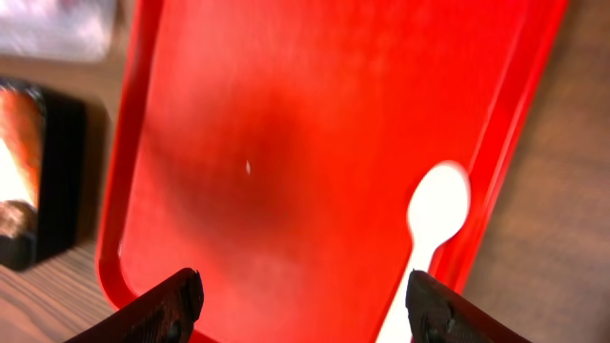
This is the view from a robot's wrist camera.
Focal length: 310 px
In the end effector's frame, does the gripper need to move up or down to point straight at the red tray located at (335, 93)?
up
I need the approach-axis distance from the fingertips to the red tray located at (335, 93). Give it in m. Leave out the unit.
0.154
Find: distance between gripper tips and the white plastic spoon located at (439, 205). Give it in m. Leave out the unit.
0.136
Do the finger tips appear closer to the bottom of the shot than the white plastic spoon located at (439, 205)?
yes
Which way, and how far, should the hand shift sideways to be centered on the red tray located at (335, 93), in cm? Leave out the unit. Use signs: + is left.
-2.3
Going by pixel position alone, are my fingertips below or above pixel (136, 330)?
above
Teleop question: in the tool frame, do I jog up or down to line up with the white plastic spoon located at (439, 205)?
down
